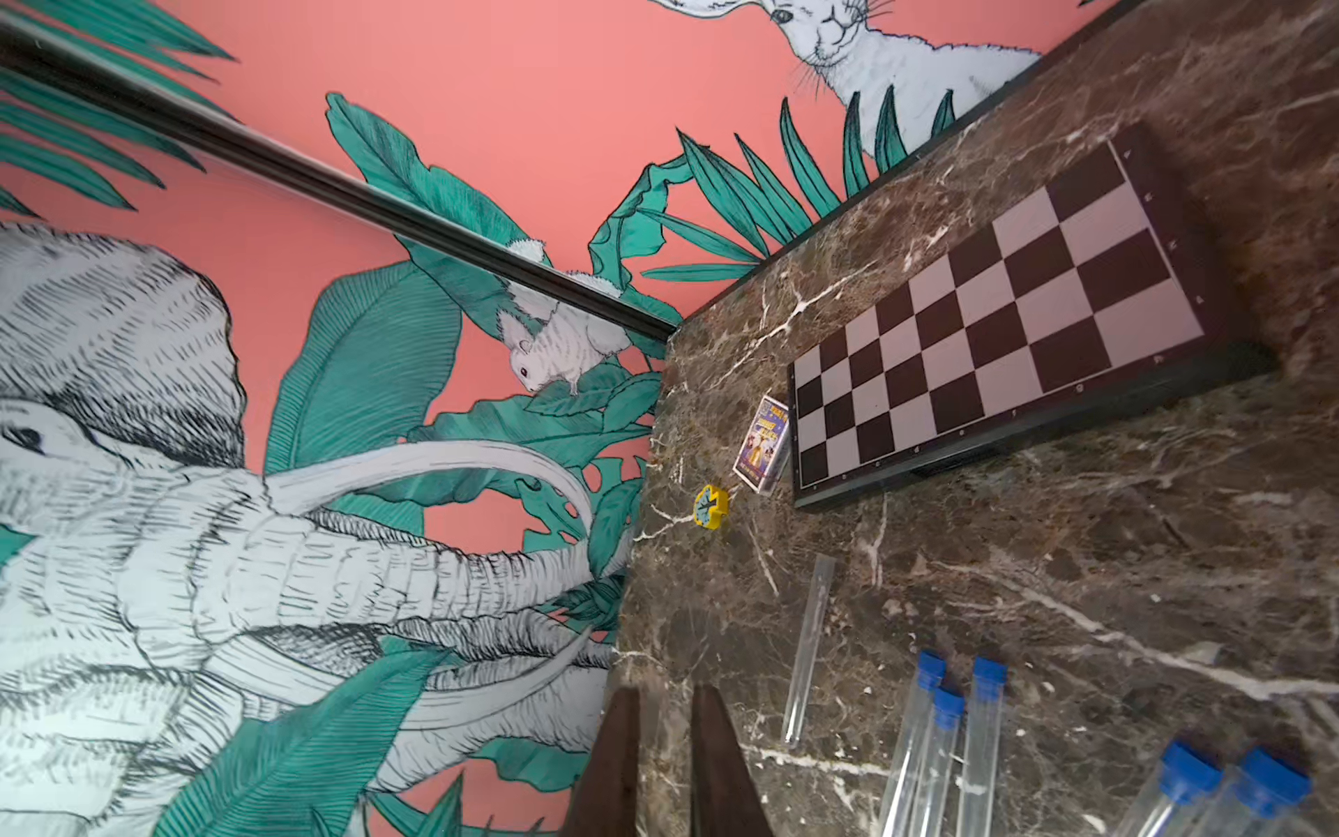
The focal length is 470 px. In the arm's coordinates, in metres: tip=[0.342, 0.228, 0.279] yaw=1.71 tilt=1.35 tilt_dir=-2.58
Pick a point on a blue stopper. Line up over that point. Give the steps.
Blue stopper: at (1192, 777)
Going straight down, the gripper lands at: (1223, 758)
Gap right in the picture: about -0.009 m
Gap up in the picture: about -0.007 m
Picture right, in the arm's axes = (cos(yaw), sin(yaw)) = (cos(1.71), sin(1.71)) = (-0.139, 0.990)
Picture up, in the arm's axes = (-sin(yaw), cos(yaw)) = (-0.990, -0.139)
Move = gap right * picture right + gap up * picture up = -0.009 * (-0.139, 0.990) + (-0.007) * (-0.990, -0.139) = (0.008, -0.008) m
Goal = tip + move = (0.342, 0.228) + (0.008, -0.008) = (0.350, 0.220) m
Length of the move = sqrt(0.008^2 + (-0.008)^2) = 0.011 m
Already lined up (within 0.02 m)? 0.011 < 0.02, so yes
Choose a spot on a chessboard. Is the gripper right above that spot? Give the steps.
Chessboard: at (1076, 318)
Going straight down, the gripper lands at: (1223, 758)
Gap right in the picture: about 0.048 m (measured parallel to the ground, though from here the point appears left of the landing spot)
Gap up in the picture: about 0.187 m
Picture right, in the arm's axes = (cos(yaw), sin(yaw)) = (cos(1.71), sin(1.71)) = (-0.139, 0.990)
Picture up, in the arm's axes = (-sin(yaw), cos(yaw)) = (-0.990, -0.139)
Move = gap right * picture right + gap up * picture up = 0.048 * (-0.139, 0.990) + 0.187 * (-0.990, -0.139) = (-0.192, 0.022) m
Goal = tip + move = (0.342, 0.228) + (-0.192, 0.022) = (0.150, 0.250) m
Length of the move = sqrt((-0.192)^2 + 0.022^2) = 0.193 m
Lined up (within 0.02 m)? 0.193 >= 0.02, so no
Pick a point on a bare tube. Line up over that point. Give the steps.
Bare tube: at (811, 629)
Going straight down, the gripper lands at: (1223, 758)
Gap right in the picture: about -0.210 m
Gap up in the picture: about 0.094 m
Picture right, in the arm's axes = (cos(yaw), sin(yaw)) = (cos(1.71), sin(1.71)) = (-0.139, 0.990)
Picture up, in the arm's axes = (-sin(yaw), cos(yaw)) = (-0.990, -0.139)
Move = gap right * picture right + gap up * picture up = -0.210 * (-0.139, 0.990) + 0.094 * (-0.990, -0.139) = (-0.064, -0.221) m
Goal = tip + move = (0.342, 0.228) + (-0.064, -0.221) = (0.278, 0.007) m
Length of the move = sqrt((-0.064)^2 + (-0.221)^2) = 0.230 m
Already lined up (within 0.02 m)? 0.230 >= 0.02, so no
